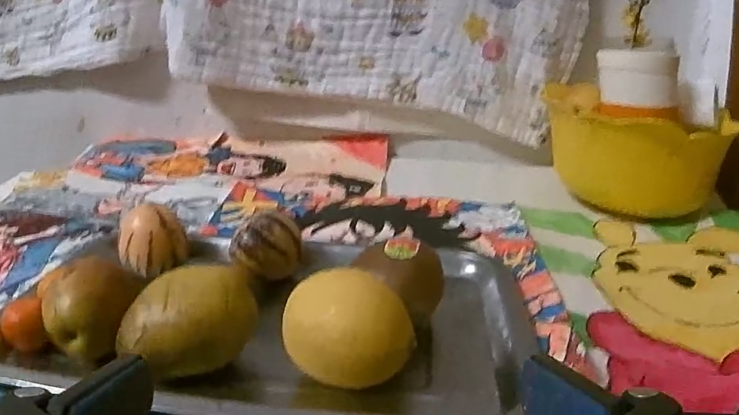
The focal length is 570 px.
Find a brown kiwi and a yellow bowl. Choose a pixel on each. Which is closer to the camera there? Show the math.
Brown kiwi: pixel (407, 274), depth ~ 29.4 cm
Yellow bowl: pixel (639, 166), depth ~ 43.9 cm
Comparison: 29.4 < 43.9
Closer to the camera: brown kiwi
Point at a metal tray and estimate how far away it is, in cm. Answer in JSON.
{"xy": [483, 383], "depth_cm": 26.6}
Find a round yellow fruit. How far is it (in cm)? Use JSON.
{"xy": [350, 330], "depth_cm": 25.0}
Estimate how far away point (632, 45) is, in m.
0.446
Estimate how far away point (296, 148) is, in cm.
66.5
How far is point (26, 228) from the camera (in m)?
0.428
